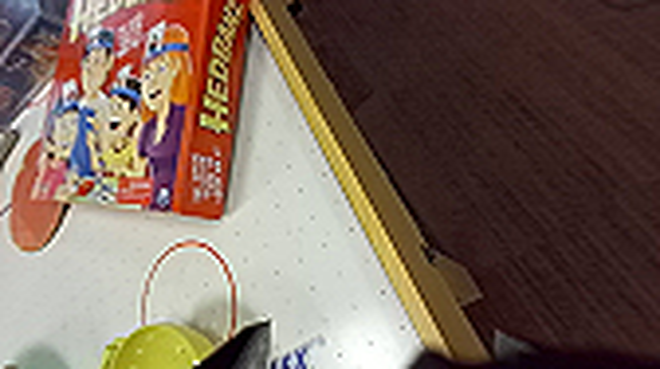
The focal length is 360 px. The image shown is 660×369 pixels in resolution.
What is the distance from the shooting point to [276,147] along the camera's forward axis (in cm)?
32.2

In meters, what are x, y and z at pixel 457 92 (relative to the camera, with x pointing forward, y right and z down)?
(0.999, 0.361, -0.261)

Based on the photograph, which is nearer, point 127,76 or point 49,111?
point 127,76

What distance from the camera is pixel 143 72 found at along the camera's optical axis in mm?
344

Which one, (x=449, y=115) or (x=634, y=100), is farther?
(x=449, y=115)

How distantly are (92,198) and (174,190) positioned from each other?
12.7cm

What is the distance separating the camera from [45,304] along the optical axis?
18.34 inches

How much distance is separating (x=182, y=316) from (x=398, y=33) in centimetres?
104.7

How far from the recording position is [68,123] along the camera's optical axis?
40.6 centimetres

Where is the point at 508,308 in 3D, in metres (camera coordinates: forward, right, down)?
(0.858, 0.434, 0.300)

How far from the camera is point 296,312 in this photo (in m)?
0.283

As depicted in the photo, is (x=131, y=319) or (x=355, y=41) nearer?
(x=131, y=319)

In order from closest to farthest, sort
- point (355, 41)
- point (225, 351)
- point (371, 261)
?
point (225, 351)
point (371, 261)
point (355, 41)

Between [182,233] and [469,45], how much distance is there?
95.2 cm

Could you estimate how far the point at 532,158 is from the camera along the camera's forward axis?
2.901 feet

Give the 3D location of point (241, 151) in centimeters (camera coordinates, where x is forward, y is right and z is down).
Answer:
(34.2, -8.4, -3.3)

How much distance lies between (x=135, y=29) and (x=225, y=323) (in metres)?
0.306

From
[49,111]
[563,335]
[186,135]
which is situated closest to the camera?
[186,135]

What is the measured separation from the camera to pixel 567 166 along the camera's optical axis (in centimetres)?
84.5

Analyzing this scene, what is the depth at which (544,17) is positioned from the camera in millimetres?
919

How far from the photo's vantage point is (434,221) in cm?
97.8

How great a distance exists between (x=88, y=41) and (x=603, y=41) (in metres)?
1.048

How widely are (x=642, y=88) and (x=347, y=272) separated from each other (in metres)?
0.917
